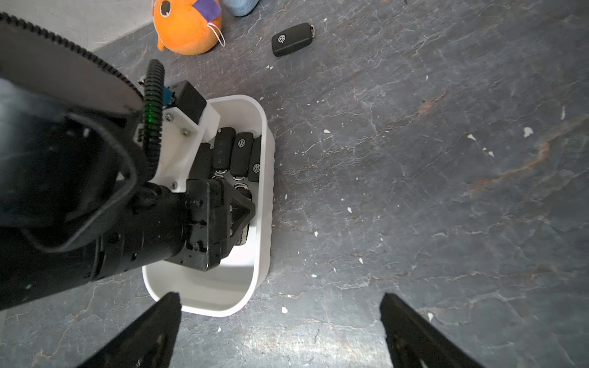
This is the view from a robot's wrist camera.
How is the orange plush positioned relative to the gripper's fingertips? Answer with x, y, z in cm, where the camera axes are x right, y up, z backward.
(-15.5, 27.4, -23.6)

From the spot where the gripper fingertips meet, where is the black car key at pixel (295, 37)? I want three numbers in cm, along the camera axes x right, y up, z backward.
(1.8, 26.2, -22.3)

